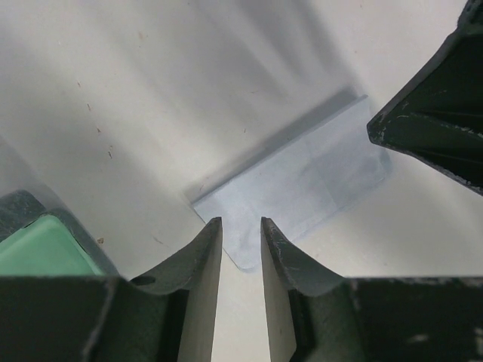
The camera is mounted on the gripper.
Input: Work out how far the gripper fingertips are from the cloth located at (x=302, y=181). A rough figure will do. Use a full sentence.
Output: The gap from the gripper tips to the cloth located at (x=302, y=181) is around 8 centimetres.
